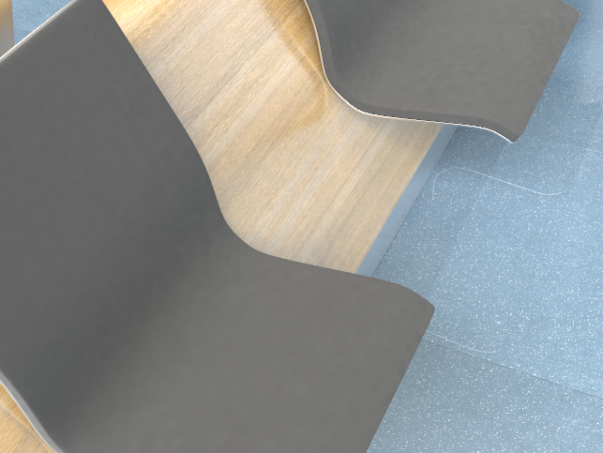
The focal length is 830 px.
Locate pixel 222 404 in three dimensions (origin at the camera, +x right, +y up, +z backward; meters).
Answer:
(-0.12, -0.28, -1.31)

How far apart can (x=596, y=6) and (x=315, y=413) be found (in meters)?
1.96

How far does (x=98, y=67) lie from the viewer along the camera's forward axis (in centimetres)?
126

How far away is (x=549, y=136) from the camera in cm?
224

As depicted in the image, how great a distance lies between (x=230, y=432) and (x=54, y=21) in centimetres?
66

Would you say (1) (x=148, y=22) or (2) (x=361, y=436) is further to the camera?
(1) (x=148, y=22)

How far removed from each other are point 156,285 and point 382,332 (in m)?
0.38

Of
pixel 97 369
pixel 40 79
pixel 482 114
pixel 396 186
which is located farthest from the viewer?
pixel 396 186

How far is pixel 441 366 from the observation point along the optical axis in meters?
1.77

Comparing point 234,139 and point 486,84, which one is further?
point 486,84

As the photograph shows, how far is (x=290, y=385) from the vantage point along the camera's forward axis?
1.30 meters

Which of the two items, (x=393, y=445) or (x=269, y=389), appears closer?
(x=269, y=389)

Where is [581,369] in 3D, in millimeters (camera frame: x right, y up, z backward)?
(580, -295, -1727)

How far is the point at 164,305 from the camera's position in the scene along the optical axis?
55.3 inches

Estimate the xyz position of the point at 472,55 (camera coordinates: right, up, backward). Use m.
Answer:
(0.39, 0.39, -1.87)

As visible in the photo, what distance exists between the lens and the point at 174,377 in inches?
53.6

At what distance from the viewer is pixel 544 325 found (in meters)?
1.81

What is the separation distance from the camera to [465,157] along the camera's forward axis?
2226mm

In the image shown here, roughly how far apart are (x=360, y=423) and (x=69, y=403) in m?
0.43

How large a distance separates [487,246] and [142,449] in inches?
40.8

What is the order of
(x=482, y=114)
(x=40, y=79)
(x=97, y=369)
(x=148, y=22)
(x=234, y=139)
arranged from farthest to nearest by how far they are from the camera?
(x=482, y=114)
(x=234, y=139)
(x=148, y=22)
(x=97, y=369)
(x=40, y=79)

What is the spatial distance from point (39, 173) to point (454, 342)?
1.00 metres

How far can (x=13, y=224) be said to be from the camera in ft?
3.75
